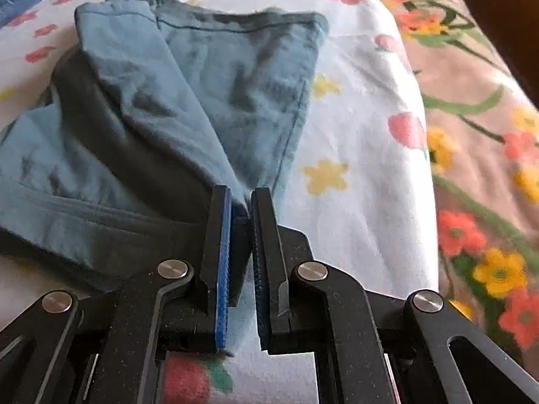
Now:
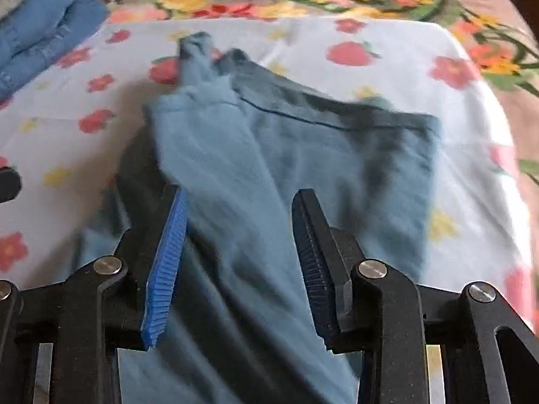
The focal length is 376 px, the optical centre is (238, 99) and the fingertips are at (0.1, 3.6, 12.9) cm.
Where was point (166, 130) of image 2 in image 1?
[89, 25]
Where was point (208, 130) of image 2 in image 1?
[125, 30]
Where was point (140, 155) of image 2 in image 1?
[70, 54]
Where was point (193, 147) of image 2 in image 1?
[111, 38]
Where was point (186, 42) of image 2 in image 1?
out of view
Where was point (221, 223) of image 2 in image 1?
[126, 75]
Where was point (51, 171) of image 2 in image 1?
[0, 92]
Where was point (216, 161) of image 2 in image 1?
[130, 49]
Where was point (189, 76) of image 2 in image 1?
[114, 1]
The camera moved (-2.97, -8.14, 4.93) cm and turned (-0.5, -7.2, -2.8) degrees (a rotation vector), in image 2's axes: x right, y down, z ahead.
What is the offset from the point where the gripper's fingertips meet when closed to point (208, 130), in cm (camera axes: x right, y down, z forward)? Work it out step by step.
Same point in image 1: (125, 30)
Lens distortion: small
With the camera's turn undone = (125, 30) rotated by (0.5, 7.2, 2.8) degrees = (178, 24)
Shift in y = 24 - 130 = -106 px
Pixels from centre = 24 - 99 = -75 px
Depth = (focal length × move down - pixels from centre × move ahead) / shift = (376 × (-8.14) - (-75) × 4.93) / (-106) = (-3060.64 - (-369.75)) / (-106) = -2690.89 / (-106) = 25.4 cm
Right of the camera = (x - centre x) × depth / focal length = (208 - 238) × 25.4 / 376 = -2.0 cm
Down from the camera = (y - centre y) × depth / focal length = (130 - 99) × 25.4 / 376 = 2.1 cm
Offset = (right, down, depth) - fingertips = (-2.0, 2.1, 25.4) - (0.1, 3.6, 12.9) = (-2.1, -1.5, 12.5) cm
Between the fingers? no
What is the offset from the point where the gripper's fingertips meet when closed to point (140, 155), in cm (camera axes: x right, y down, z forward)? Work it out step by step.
Same point in image 1: (70, 54)
Lens distortion: noticeable, but triangulation still works here
With the camera's turn undone = (70, 54) rotated by (0.5, 7.2, 2.8) degrees = (126, 46)
Shift in y = 46 - 155 = -109 px
Pixels from centre = 46 - 99 = -53 px
Depth = (focal length × move down - pixels from centre × move ahead) / shift = (376 × (-8.14) - (-53) × 4.93) / (-109) = (-3060.64 - (-261.29)) / (-109) = -2799.35 / (-109) = 25.7 cm
Right of the camera ≈ -6.9 cm
Down from the camera ≈ 3.9 cm
Offset = (right, down, depth) - fingertips = (-6.9, 3.9, 25.7) - (0.1, 3.6, 12.9) = (-7.0, 0.3, 12.8) cm
Between the fingers? no
